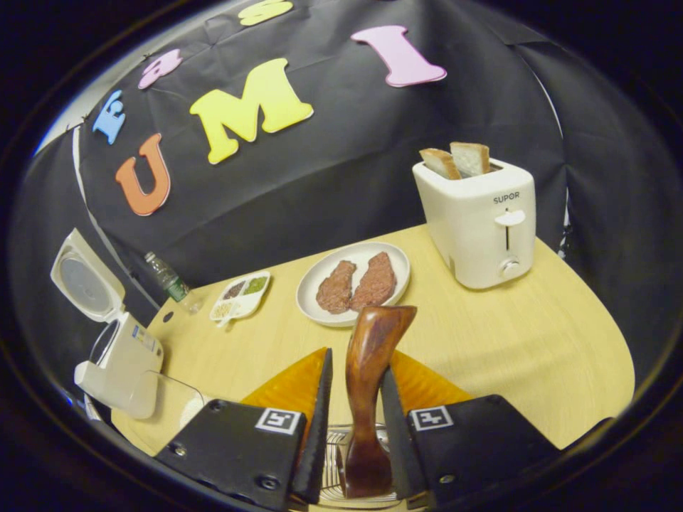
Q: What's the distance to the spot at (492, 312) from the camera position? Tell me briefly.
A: Measured from the camera, the spot at (492, 312) is 9.4 in away.
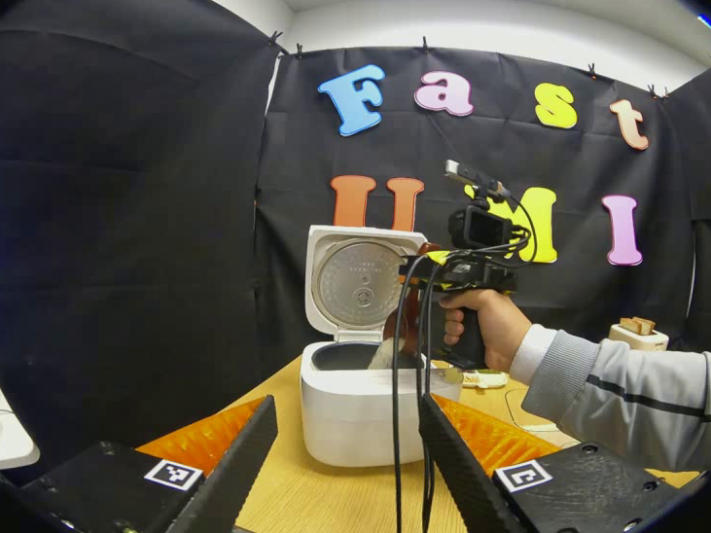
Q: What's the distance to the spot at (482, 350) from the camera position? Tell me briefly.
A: Measured from the camera, the spot at (482, 350) is 11.4 in away.
